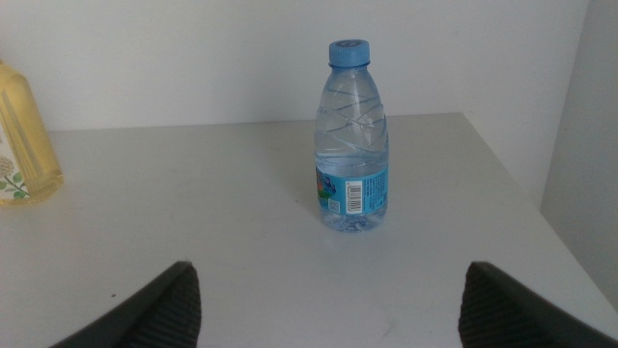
what depth is the point at (411,283) at
In millimeters, please. -> ~341 mm
Give an estimate of the distance between the point at (3,320) and the point at (411,283). In millimeters, please. -> ~314 mm
Quick one: depth of the point at (448,41)? In millimeters, please. -> ~579 mm
In this picture, how far from the camera is the point at (3,320)? In millimeters, please. -> ~332 mm
Range to the point at (383,136)? In millimeters, please. -> ~368 mm
